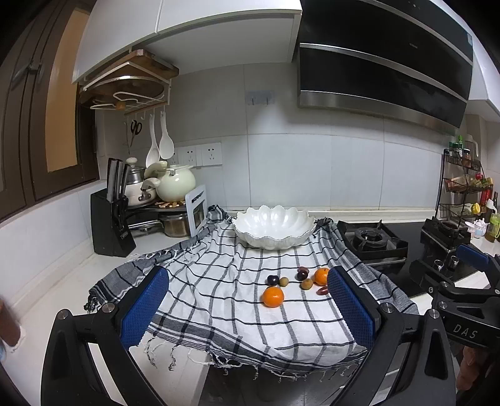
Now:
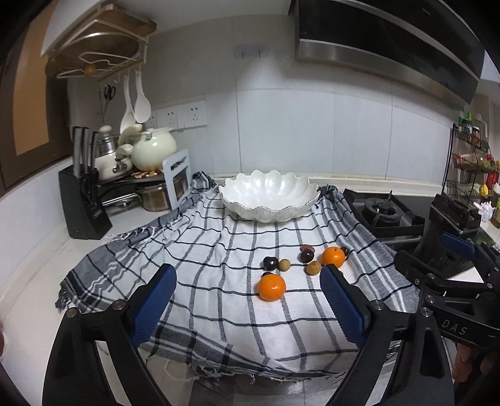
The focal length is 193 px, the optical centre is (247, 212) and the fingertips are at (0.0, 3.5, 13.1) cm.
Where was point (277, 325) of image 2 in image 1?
[277, 324]
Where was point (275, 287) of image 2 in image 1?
[276, 295]
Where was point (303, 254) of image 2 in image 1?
[299, 274]
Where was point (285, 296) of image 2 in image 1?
[283, 304]
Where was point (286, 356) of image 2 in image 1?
[283, 346]
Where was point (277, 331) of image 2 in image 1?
[276, 328]
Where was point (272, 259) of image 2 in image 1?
[274, 277]
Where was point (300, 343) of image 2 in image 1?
[293, 337]
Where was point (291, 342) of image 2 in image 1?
[286, 336]
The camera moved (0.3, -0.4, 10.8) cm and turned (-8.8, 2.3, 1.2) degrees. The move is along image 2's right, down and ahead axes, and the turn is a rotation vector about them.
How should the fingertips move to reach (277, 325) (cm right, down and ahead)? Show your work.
Same point in image 1: (277, 324)
Lens distortion: too large to triangulate
Depth by eye ~ 24.5 cm
Right of the camera ~ 4.4 cm
Down from the camera ~ 16.7 cm
From the fingertips = (right, down, depth) - fingertips = (4.4, 16.7, 24.5) - (0.0, 3.5, 13.1) = (4.4, 13.2, 11.4) cm
Between the fingers? no
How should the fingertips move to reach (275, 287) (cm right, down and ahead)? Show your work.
Same point in image 1: (276, 295)
Lens distortion: too large to triangulate
Depth by eye ~ 28.0 cm
Right of the camera ~ 4.4 cm
Down from the camera ~ 11.6 cm
From the fingertips = (right, down, depth) - fingertips = (4.4, 11.6, 28.0) - (0.0, 3.5, 13.1) = (4.4, 8.1, 14.9) cm
Between the fingers? no
